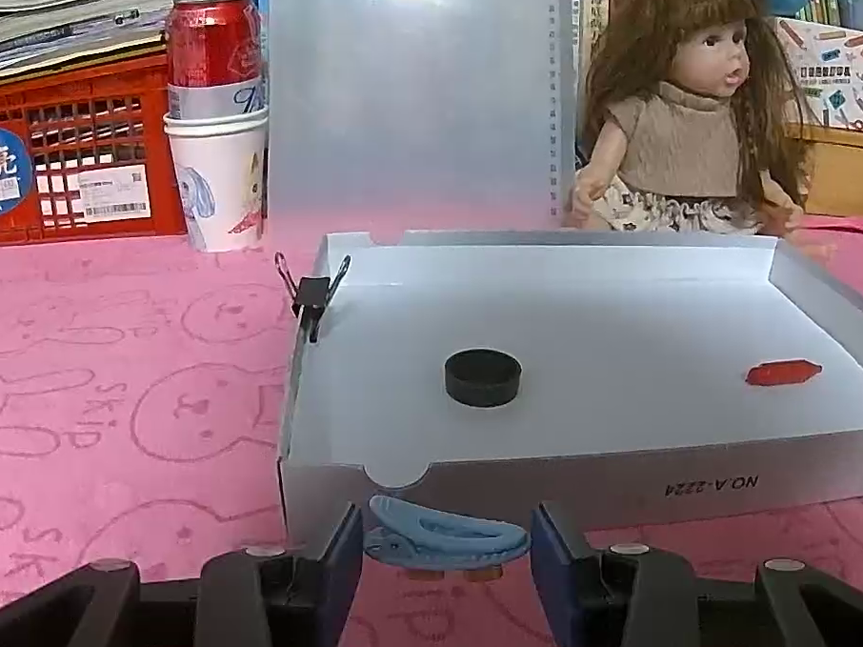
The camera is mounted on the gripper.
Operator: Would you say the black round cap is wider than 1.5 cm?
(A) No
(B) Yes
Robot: B
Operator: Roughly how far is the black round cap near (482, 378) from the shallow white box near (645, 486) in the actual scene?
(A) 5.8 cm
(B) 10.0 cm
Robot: B
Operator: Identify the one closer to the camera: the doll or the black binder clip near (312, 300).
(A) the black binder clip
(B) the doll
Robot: A
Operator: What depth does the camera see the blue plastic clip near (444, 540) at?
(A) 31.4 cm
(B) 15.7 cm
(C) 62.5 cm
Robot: B
